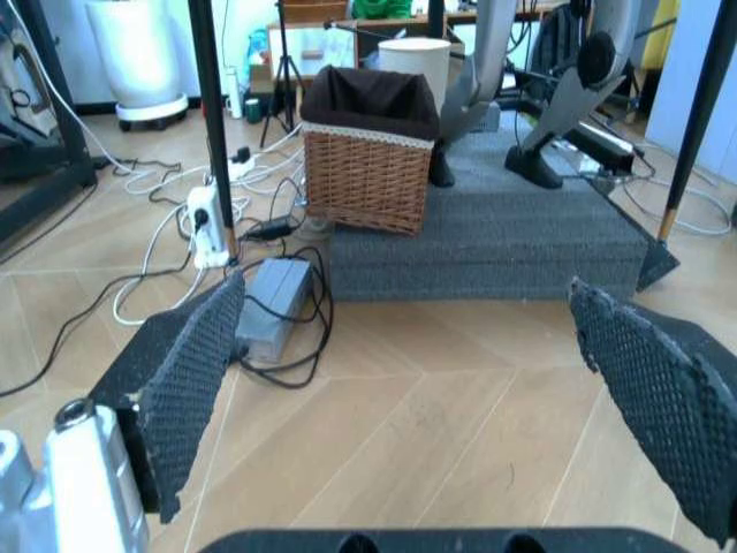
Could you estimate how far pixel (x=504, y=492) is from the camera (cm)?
Around 59.4 centimetres
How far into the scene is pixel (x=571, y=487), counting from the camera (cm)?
Around 59.6 centimetres
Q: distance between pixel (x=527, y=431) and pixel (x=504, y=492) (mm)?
Around 115 millimetres
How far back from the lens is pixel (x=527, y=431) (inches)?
Around 26.4 inches
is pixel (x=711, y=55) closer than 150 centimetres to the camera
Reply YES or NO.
YES
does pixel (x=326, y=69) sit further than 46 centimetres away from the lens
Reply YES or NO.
YES
